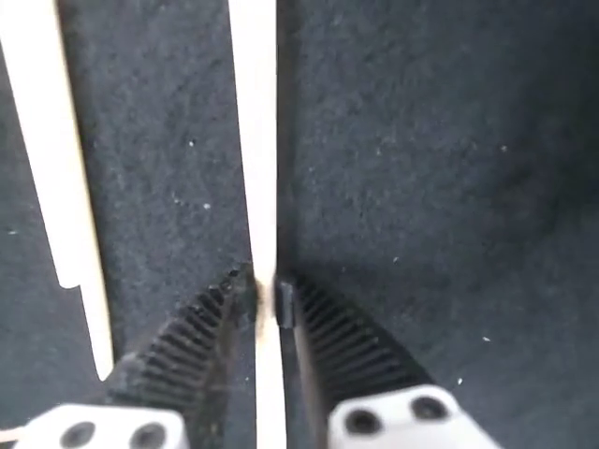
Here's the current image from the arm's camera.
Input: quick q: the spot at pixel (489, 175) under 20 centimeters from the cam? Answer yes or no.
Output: Yes
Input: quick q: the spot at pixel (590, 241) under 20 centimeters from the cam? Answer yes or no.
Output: Yes
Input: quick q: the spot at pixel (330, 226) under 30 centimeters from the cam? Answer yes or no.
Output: Yes
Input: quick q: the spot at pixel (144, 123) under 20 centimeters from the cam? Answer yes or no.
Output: Yes
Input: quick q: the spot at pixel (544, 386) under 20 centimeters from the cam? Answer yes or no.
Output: Yes
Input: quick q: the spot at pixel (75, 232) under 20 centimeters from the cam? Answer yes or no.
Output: Yes
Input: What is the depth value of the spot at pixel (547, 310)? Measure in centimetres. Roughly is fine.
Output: 12 centimeters
